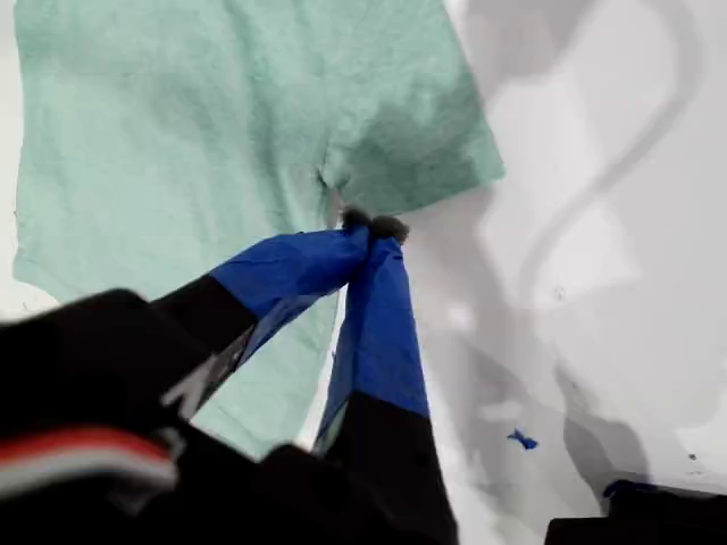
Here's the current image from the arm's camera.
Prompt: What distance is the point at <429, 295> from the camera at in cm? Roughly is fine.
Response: Somewhere near 29 cm.

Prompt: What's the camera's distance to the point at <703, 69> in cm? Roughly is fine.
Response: 22 cm from the camera.

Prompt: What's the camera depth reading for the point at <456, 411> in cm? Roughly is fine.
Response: I'd say 30 cm.

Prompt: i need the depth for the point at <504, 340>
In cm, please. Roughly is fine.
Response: Approximately 28 cm.

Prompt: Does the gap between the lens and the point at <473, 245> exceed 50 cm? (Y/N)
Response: N

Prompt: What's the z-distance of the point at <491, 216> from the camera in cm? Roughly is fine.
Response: Around 27 cm.

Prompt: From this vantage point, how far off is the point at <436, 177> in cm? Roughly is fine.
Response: It's about 27 cm away.

